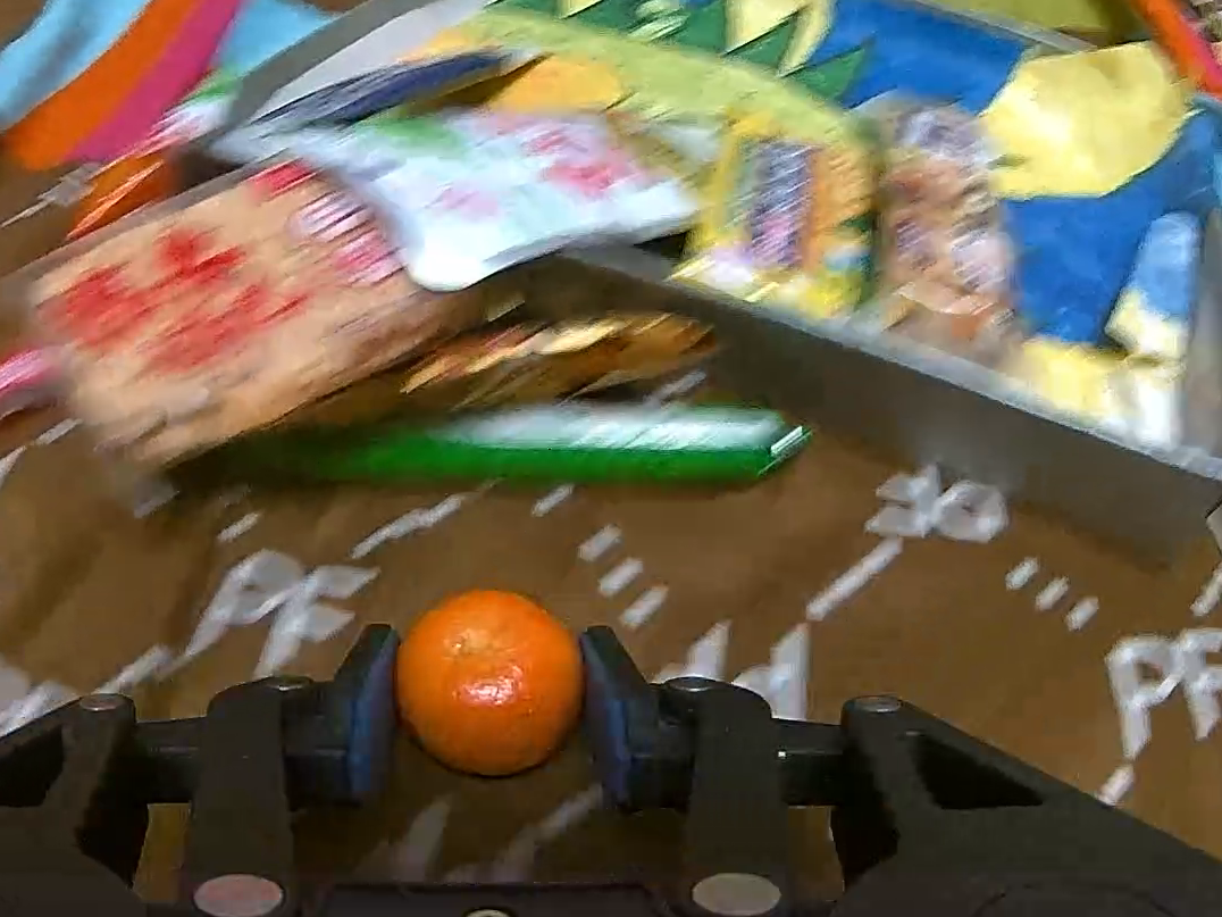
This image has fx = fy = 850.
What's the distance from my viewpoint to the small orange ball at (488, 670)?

12cm

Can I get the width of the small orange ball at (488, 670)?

3cm

